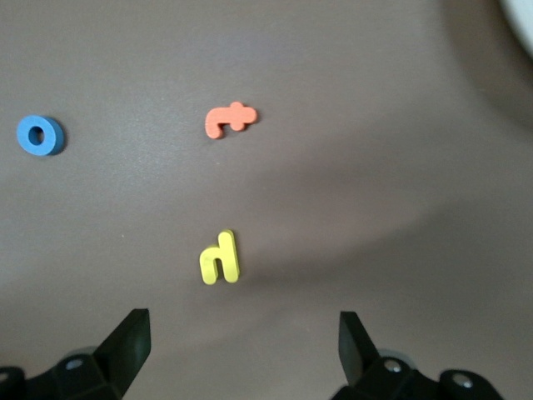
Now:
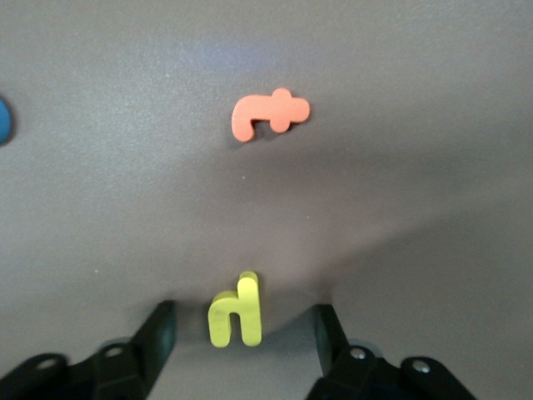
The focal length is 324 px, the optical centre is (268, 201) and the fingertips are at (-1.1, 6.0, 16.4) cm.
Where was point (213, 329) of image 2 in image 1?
[204, 271]
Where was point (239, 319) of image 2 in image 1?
[221, 262]
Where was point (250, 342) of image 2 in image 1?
[230, 280]
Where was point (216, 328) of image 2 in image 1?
[206, 270]
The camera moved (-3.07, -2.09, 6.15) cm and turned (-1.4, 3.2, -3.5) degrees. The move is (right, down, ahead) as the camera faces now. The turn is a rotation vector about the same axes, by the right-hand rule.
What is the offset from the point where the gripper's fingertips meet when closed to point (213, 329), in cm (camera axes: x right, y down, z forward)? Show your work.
In image 1: (204, 271)
Lens distortion: small
With the camera's turn undone = (204, 271) rotated by (1.4, -3.2, 3.5) degrees = (181, 259)
Parallax in y = 259 - 329 = -70 px
Pixels from centre = 259 - 201 = 58 px
Depth = (focal length · move down - pixels from centre · move ahead) / parallax = (324 · (-2.09) - 58 · 6.15) / (-70) = (-677.16 - 356.7) / (-70) = -1033.86 / (-70) = 14.8 cm
Right of the camera = (x - centre x) · depth / focal length = (213 - 268) · 14.8 / 324 = -2.5 cm
Down from the camera = (y - centre y) · depth / focal length = (329 - 201) · 14.8 / 324 = 5.8 cm
From the fingertips = (right, down, depth) - fingertips = (-2.5, 5.8, 14.8) - (-1.1, 6.0, 16.4) = (-1.4, -0.2, -1.6) cm
Would the fingertips close on that exact spot? yes
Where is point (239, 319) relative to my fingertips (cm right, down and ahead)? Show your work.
In image 1: (221, 262)
Lens distortion: small
With the camera's turn undone = (221, 262) rotated by (1.4, -3.2, 3.5) degrees = (199, 251)
Parallax in y = 251 - 319 = -68 px
Pixels from centre = 251 - 201 = 50 px
Depth = (focal length · move down - pixels from centre · move ahead) / parallax = (324 · (-2.09) - 50 · 6.15) / (-68) = (-677.16 - 307.5) / (-68) = -984.66 / (-68) = 14.5 cm
Right of the camera = (x - centre x) · depth / focal length = (239 - 268) · 14.5 / 324 = -1.3 cm
Down from the camera = (y - centre y) · depth / focal length = (319 - 201) · 14.5 / 324 = 5.3 cm
From the fingertips = (right, down, depth) - fingertips = (-1.3, 5.3, 14.5) - (-1.1, 6.0, 16.4) = (-0.2, -0.7, -1.9) cm
Would the fingertips close on that exact spot? yes
